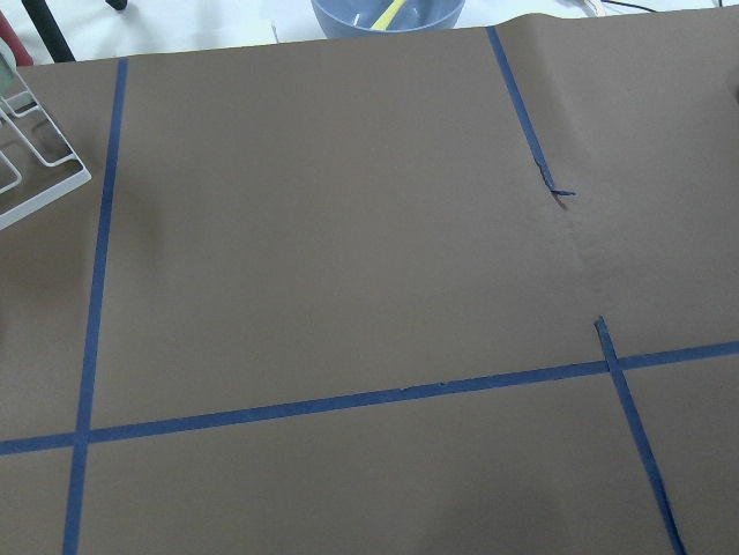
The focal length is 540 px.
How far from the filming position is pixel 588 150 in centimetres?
51.6

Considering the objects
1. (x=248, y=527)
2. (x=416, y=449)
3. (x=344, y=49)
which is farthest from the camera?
(x=344, y=49)

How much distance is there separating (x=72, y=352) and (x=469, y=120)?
409 millimetres

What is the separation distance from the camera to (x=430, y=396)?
40.4 centimetres

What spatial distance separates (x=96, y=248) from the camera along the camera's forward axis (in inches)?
18.04

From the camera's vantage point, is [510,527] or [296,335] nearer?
[510,527]

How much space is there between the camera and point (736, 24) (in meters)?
0.606

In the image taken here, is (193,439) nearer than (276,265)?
Yes

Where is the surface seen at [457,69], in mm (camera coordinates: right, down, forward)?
(92, -221, 564)

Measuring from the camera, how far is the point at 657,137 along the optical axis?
0.526 m

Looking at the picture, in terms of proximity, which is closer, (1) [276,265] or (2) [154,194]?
(1) [276,265]

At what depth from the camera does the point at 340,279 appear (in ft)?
1.472

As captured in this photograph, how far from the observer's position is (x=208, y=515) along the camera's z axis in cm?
36.4

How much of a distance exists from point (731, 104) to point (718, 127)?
0.040 m

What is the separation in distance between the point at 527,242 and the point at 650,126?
197mm

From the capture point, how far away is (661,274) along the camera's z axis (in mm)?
455

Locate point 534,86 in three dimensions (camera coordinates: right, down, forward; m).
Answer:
(0.169, -0.201, 0.555)

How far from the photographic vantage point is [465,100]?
54.5 cm

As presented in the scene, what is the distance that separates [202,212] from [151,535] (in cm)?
26.0

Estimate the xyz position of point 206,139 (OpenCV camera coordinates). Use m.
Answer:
(-0.157, -0.135, 0.515)

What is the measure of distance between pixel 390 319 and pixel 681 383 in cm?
22.8

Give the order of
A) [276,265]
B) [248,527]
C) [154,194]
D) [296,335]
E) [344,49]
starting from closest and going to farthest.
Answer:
[248,527] → [296,335] → [276,265] → [154,194] → [344,49]

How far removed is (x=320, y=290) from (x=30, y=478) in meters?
0.245
